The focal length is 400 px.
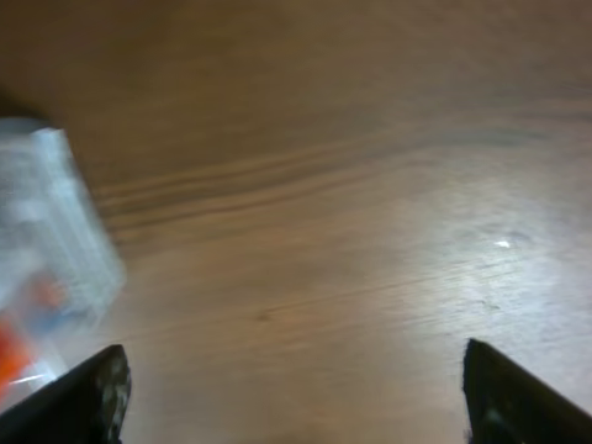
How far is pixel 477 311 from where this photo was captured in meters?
0.266

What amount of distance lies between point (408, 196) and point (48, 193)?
19.0 cm

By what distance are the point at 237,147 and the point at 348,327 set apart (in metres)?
0.138

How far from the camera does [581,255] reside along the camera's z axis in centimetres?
25.3

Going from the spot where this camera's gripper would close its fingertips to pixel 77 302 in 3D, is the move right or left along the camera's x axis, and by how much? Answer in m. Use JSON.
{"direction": "left", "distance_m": 0.100}

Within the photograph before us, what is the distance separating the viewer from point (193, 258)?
0.245 m

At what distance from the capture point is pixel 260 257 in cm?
24.6

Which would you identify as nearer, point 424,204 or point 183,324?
point 424,204

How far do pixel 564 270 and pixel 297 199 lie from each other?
6.91 inches

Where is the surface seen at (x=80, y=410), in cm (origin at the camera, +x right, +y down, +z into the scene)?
(-4.8, 4.2, 8.6)

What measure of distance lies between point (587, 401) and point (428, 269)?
0.607 feet

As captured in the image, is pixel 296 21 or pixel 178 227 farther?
pixel 178 227

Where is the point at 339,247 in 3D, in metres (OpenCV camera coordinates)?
(0.026, 0.015, 0.245)

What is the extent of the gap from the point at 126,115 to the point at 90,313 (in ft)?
0.345

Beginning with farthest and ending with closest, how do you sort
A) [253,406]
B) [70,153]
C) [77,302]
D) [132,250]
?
[253,406] → [132,250] → [70,153] → [77,302]

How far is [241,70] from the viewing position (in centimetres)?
20.6

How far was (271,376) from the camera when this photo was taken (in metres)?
0.281

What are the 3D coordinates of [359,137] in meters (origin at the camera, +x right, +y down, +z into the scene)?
(0.035, -0.046, 0.221)

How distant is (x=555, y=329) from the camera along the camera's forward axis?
274 mm

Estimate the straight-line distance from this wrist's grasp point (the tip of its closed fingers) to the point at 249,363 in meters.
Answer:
0.194

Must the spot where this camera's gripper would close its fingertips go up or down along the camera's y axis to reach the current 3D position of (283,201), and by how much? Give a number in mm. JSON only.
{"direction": "up", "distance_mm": 46}

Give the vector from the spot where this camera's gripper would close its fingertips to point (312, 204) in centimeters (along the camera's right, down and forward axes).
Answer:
(1.3, -4.5, 13.9)

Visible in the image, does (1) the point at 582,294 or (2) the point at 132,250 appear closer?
(2) the point at 132,250

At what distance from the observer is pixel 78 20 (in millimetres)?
193

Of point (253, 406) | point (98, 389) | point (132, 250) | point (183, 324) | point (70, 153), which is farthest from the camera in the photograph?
point (253, 406)

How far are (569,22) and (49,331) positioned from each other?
0.284 metres

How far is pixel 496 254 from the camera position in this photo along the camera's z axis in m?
0.251
